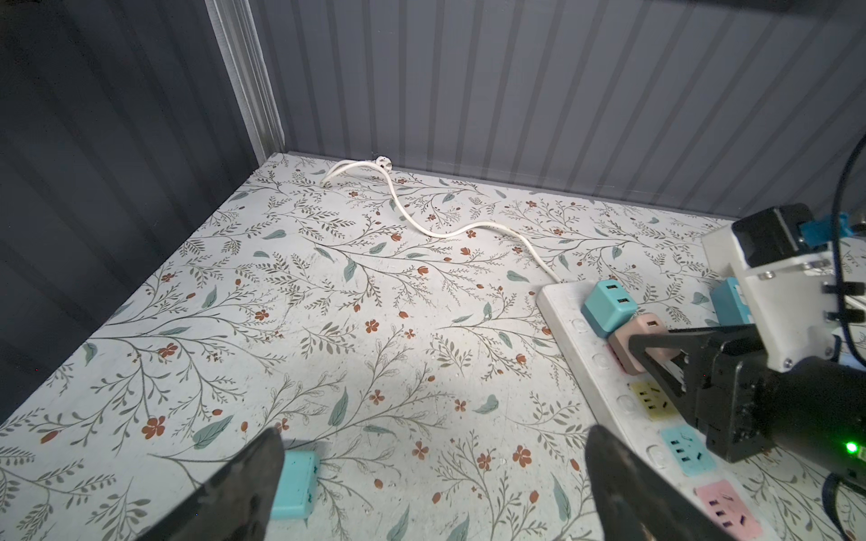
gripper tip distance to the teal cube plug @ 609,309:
28.2 cm
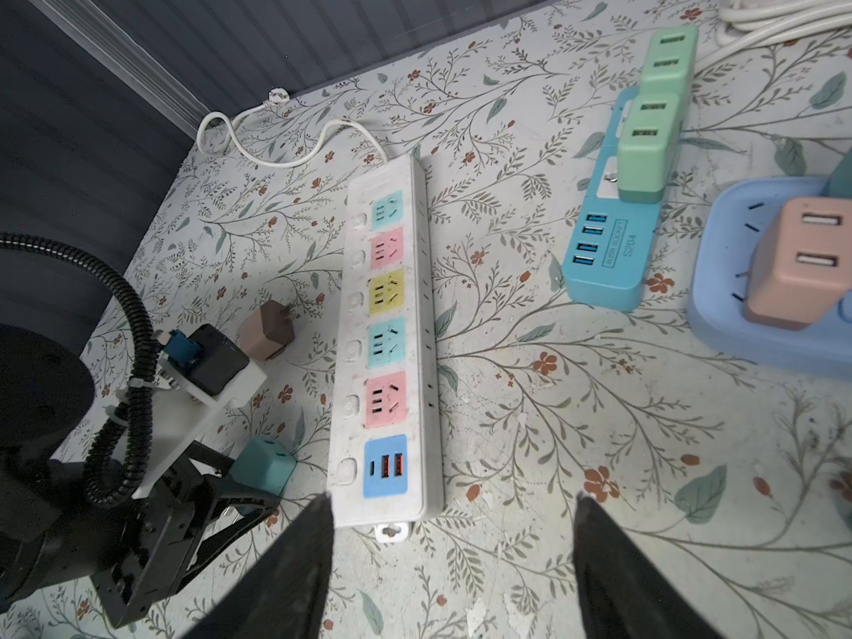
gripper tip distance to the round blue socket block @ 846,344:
19.8 cm
